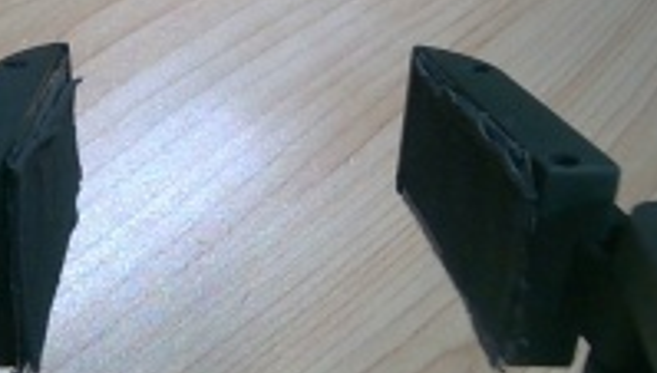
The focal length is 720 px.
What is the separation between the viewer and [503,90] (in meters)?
0.10

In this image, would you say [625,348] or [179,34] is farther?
[179,34]

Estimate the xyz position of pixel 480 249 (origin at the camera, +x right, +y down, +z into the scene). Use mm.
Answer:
(19, 8, 97)

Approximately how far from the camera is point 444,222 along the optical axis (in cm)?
10.6

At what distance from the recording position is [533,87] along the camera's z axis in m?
0.24

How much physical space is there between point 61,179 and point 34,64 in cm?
1.8

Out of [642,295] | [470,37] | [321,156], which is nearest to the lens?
[642,295]

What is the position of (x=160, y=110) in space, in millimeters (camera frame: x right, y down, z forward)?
(-44, -20, 183)

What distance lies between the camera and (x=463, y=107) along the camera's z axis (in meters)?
0.10

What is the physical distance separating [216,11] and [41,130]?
0.13 meters

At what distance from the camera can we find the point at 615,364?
8.3 centimetres

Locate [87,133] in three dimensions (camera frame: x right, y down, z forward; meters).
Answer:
(-0.060, -0.013, 0.172)

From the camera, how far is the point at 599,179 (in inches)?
3.31

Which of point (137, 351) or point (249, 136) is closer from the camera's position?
point (137, 351)

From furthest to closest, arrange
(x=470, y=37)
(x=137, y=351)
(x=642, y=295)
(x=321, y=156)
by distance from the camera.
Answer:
1. (x=470, y=37)
2. (x=321, y=156)
3. (x=137, y=351)
4. (x=642, y=295)

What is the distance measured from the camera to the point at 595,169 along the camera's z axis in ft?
0.28

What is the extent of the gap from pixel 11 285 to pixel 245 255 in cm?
9.8

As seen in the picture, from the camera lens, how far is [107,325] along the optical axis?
6.05 inches

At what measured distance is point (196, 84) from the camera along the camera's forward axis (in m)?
0.19

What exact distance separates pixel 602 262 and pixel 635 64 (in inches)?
7.89

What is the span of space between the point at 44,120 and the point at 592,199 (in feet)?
0.21

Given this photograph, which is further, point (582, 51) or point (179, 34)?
point (582, 51)

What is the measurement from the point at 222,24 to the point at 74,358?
10.3cm
